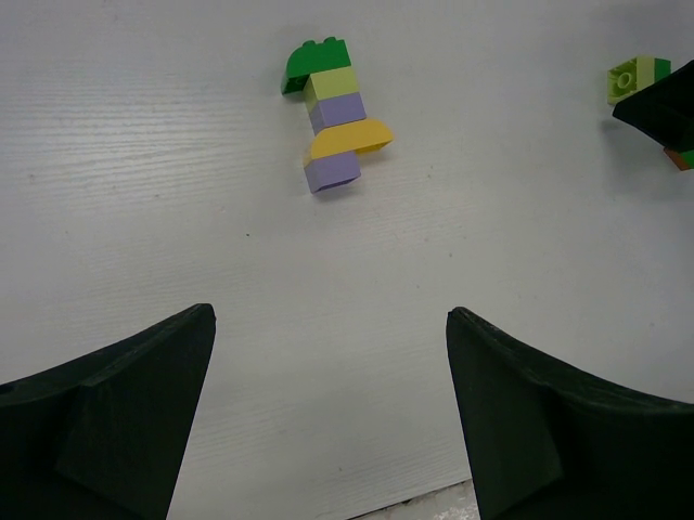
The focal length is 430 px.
Input: does pixel (334, 193) sit further than 23 centimetres away from the lens
Output: Yep.
Input: does pixel (448, 63) sit further than 23 centimetres away from the lens
Output: Yep.
Input: does pixel (386, 294) sit further than 20 centimetres away from the lens
Output: Yep.
